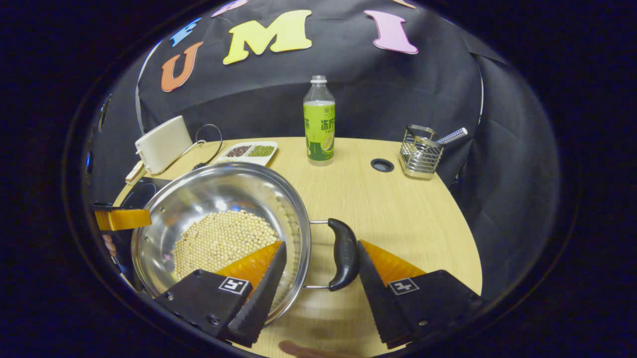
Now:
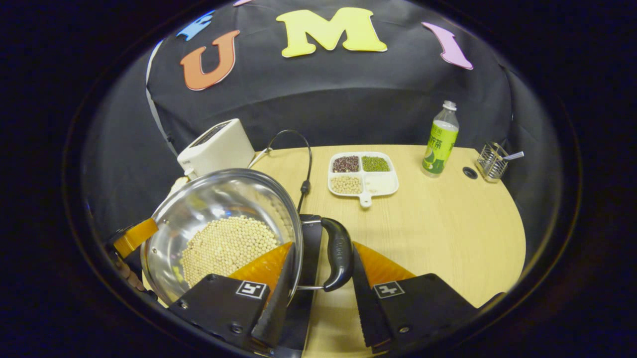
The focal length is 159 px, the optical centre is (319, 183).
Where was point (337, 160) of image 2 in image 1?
[235, 148]
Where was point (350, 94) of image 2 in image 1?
[269, 91]
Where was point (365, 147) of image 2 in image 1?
[269, 139]
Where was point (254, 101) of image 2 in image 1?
[200, 102]
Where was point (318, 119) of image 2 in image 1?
[244, 116]
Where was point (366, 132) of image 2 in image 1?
[285, 126]
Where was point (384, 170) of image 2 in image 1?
[264, 155]
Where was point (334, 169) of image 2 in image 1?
[226, 155]
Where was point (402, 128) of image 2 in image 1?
hidden
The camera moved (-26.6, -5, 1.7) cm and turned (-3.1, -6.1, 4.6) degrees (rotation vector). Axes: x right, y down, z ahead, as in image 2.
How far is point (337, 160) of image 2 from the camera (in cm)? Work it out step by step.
In image 1: (235, 148)
Lens distortion: too large to triangulate
Depth ≈ 41.5 cm
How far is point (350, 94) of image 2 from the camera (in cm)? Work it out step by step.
In image 1: (269, 91)
Lens distortion: too large to triangulate
Depth ≈ 45.2 cm
